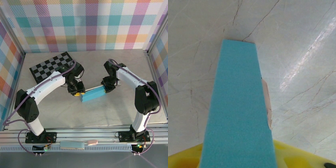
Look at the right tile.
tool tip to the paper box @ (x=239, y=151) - 1.4 inches
